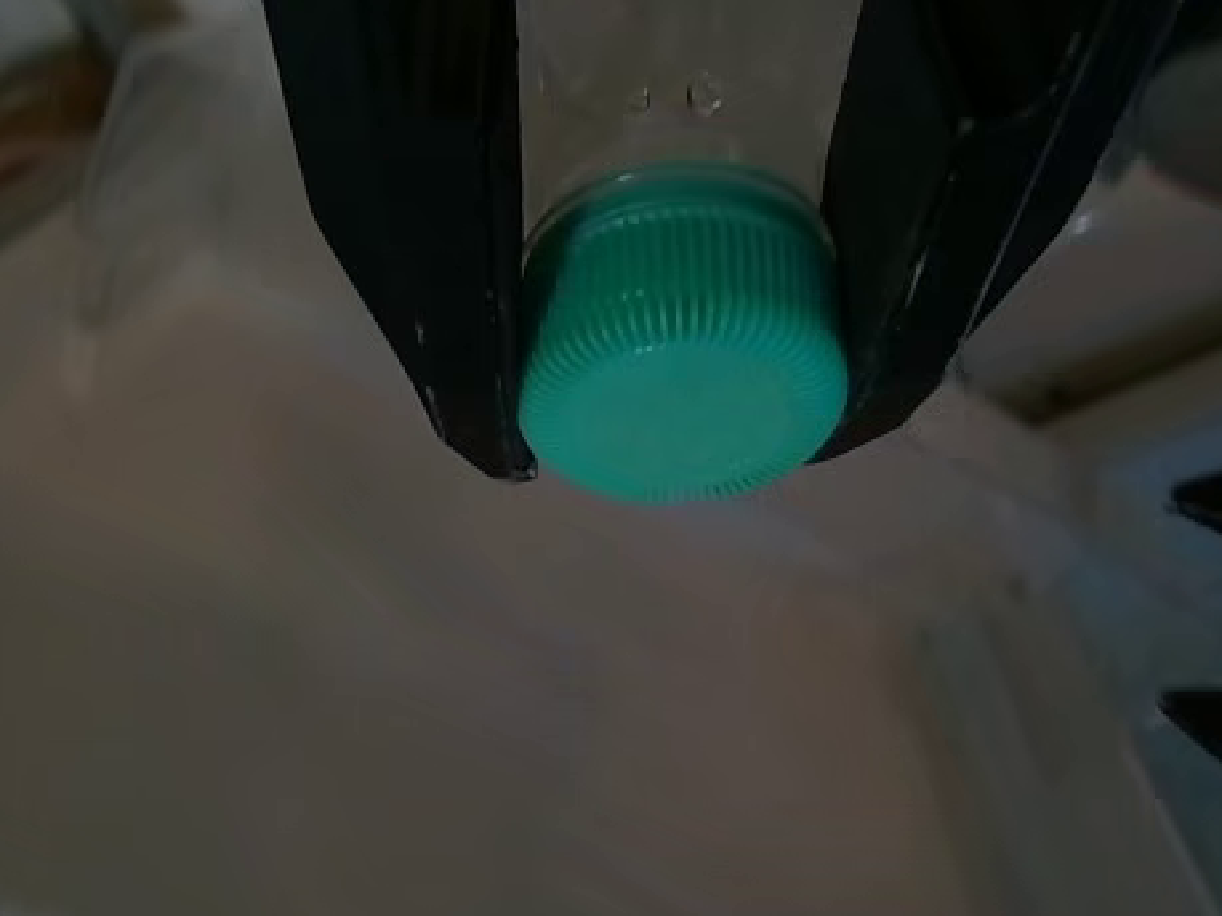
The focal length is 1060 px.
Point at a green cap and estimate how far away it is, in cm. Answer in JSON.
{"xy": [685, 374], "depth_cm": 8.3}
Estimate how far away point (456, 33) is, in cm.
6.4
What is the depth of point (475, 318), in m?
0.08
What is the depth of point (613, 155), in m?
0.08
